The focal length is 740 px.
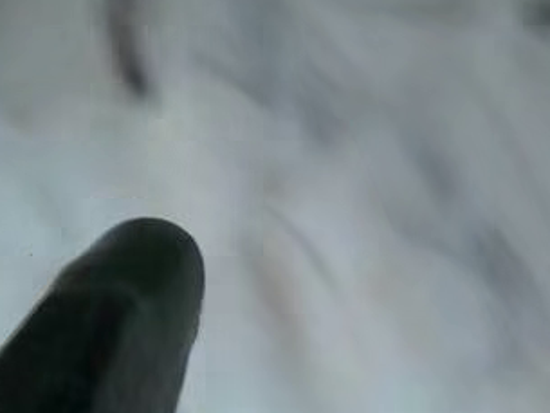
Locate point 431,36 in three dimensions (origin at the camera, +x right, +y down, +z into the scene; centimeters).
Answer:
(17.4, -18.9, 79.5)

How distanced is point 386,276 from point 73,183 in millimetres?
388

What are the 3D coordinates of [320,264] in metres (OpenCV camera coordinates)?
(0.046, 0.057, 0.733)

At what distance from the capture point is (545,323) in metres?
0.63

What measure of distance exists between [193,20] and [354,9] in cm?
18.7

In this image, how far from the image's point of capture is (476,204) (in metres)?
0.69

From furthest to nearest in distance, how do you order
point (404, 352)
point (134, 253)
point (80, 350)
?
point (404, 352) → point (134, 253) → point (80, 350)

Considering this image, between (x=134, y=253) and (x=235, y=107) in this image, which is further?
(x=235, y=107)

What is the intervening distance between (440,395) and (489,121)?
284 millimetres

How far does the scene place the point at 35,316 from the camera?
7.8 cm

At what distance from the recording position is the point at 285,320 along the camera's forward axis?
736mm

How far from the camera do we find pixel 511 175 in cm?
69.5

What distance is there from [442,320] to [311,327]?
0.13m

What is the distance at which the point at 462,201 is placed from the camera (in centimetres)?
69.8

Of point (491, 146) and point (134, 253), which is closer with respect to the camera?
point (134, 253)

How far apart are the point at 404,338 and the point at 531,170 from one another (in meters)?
0.21

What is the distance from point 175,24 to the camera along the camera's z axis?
0.87m

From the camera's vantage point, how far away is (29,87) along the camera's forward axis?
3.010ft

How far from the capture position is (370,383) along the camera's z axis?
69.0 cm

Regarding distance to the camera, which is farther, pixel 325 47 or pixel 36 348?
pixel 325 47

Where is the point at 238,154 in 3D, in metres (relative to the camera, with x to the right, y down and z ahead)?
(-0.037, -0.058, 0.811)

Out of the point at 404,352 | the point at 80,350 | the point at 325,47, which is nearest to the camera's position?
the point at 80,350

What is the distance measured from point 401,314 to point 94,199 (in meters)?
0.38
